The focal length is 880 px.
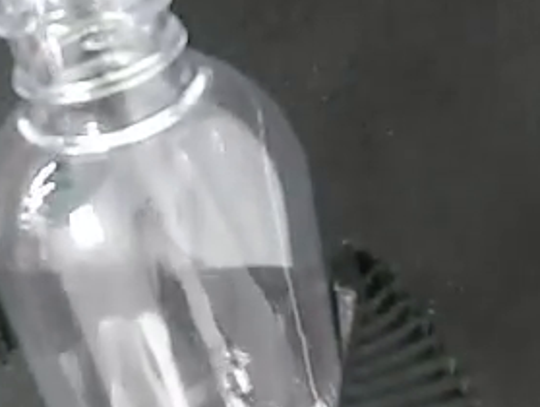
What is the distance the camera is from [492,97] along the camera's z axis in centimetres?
18.6

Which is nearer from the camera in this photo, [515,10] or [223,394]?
[223,394]

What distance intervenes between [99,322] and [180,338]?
11mm

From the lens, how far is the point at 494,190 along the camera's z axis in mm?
191

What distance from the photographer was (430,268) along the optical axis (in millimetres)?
191

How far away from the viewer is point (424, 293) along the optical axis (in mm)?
192

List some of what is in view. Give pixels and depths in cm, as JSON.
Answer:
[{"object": "topless bottle", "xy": [117, 188], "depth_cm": 11.0}]

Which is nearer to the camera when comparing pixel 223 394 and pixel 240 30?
pixel 223 394

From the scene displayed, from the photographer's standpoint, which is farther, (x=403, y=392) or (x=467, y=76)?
(x=467, y=76)

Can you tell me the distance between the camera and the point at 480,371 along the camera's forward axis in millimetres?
199

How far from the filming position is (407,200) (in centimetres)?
18.7

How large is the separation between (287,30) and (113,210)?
0.254 ft

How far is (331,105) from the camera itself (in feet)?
0.59

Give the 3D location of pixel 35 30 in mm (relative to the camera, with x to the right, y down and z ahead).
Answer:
(-28, -21, 103)

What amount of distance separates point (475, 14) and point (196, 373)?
10.0 centimetres

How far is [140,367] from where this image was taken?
11.7 centimetres

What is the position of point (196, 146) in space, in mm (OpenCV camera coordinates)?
(-9, -7, 113)
